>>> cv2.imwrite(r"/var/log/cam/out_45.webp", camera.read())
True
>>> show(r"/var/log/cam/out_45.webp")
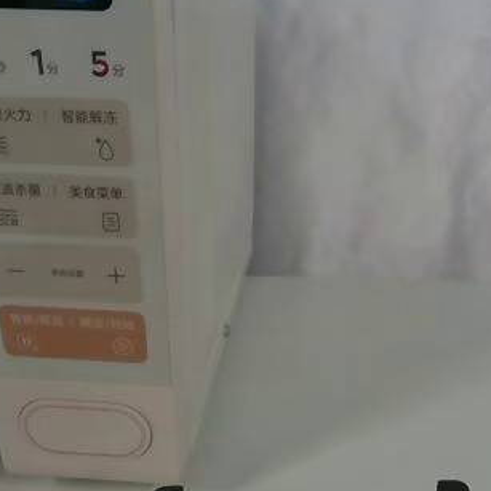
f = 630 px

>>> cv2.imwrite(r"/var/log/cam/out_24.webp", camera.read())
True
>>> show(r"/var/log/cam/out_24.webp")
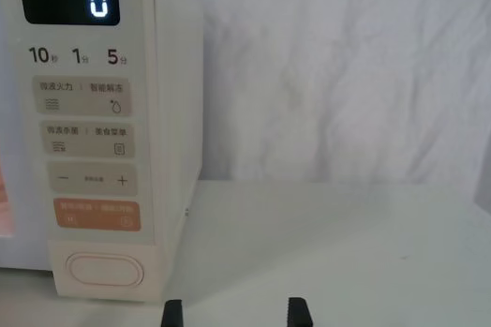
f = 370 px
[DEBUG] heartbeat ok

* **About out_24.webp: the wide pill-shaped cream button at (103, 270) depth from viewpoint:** 26.9 cm.
